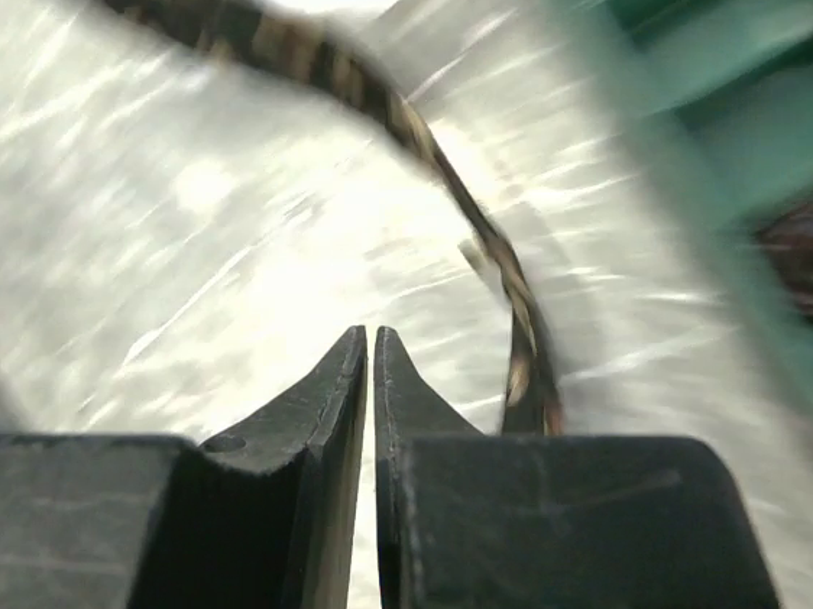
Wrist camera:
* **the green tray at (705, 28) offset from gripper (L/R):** Right: 17.5 cm.
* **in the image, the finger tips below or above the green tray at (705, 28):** Below.
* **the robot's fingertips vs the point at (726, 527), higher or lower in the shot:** Higher.
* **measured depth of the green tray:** 30.6 cm.
